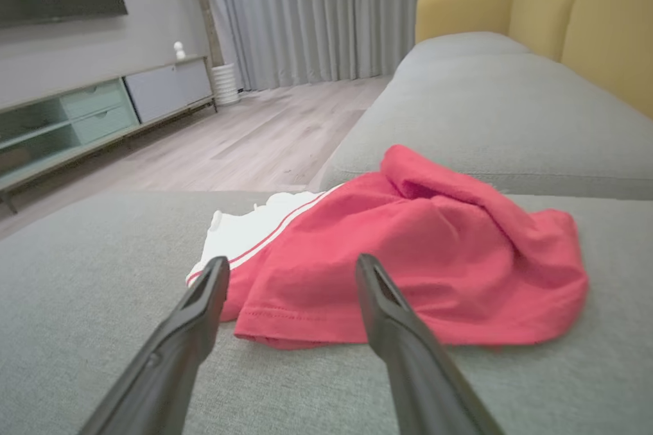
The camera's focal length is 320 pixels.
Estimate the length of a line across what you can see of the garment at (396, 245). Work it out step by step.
True size: about 29.1 cm
Edge pixels: (204, 249), (578, 243)
Size in pixels = sqrt((578 - 204)^2 + (249 - 243)^2) = 374 px
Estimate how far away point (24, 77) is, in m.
1.830
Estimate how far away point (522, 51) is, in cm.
122.7
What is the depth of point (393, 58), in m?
3.047
